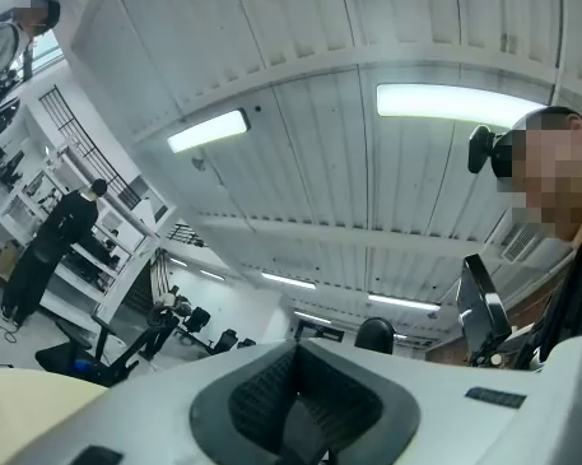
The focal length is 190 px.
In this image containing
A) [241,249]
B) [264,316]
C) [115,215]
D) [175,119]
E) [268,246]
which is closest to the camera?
[175,119]

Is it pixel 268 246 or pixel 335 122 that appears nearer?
pixel 335 122

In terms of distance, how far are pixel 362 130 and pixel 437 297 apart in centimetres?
328.8

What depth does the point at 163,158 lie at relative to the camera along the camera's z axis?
2655mm

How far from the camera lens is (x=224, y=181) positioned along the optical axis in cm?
262.9

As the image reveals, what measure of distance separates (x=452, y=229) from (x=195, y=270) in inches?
279.66

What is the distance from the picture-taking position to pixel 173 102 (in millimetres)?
1765

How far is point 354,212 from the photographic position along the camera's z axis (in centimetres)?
221.4

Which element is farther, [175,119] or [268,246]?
[268,246]

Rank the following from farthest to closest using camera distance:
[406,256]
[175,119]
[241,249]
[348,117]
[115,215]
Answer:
[115,215] > [241,249] > [406,256] > [175,119] > [348,117]

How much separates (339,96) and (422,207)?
52.85 inches

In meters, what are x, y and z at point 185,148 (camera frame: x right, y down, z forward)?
(-1.117, -0.903, 1.812)

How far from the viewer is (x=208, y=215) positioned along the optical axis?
3.61 metres

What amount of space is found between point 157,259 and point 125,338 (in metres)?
4.59

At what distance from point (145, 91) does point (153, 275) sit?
6300 mm

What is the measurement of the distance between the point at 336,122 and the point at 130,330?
4.87 meters

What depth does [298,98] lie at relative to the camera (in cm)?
141.9

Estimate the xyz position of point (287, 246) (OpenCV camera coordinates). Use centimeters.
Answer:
(-6.8, 25.1, 343.6)

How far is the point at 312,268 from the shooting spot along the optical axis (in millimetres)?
3781

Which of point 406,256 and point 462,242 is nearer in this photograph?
point 462,242

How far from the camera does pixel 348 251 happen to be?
2894 mm

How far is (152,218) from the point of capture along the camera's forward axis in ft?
20.64

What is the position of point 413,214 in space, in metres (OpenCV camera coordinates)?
(1.325, -0.203, 1.887)
